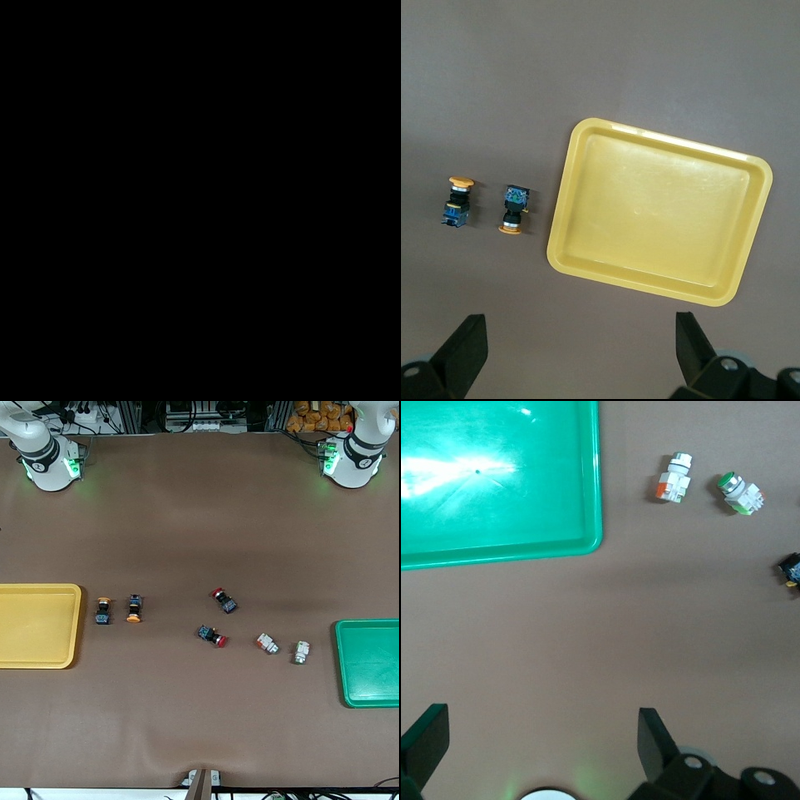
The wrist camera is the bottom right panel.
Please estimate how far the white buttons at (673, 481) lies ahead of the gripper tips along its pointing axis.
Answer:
29.1 centimetres.
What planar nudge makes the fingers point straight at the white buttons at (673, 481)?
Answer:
Right by 15.9 centimetres; up by 20.5 centimetres.
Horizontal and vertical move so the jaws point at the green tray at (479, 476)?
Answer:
Left by 11.0 centimetres; up by 21.6 centimetres.
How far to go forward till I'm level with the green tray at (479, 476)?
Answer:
30.8 centimetres.
